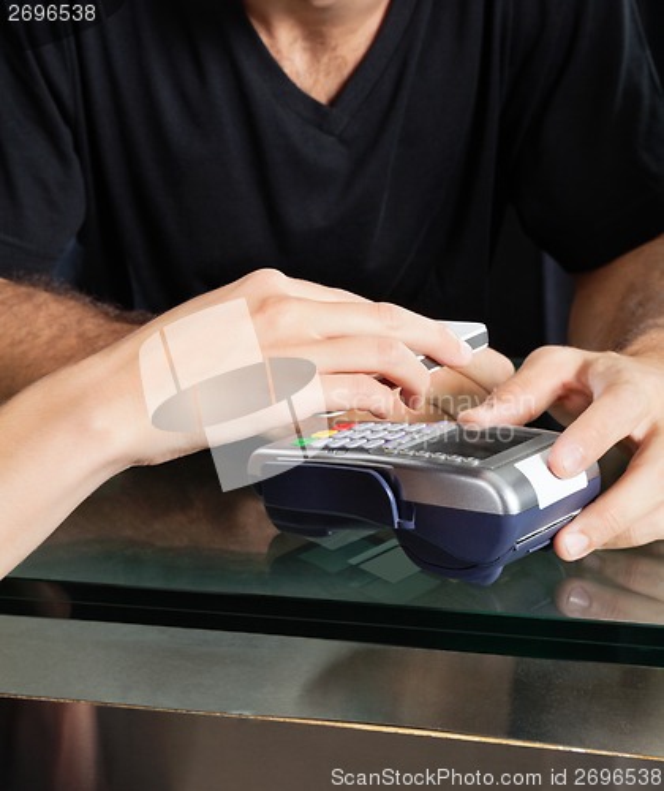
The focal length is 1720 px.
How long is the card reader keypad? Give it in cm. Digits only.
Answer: 9.2
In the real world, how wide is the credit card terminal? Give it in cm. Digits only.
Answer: 6.8
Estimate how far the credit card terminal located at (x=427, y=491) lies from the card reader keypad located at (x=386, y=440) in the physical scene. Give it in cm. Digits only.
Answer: 6.6
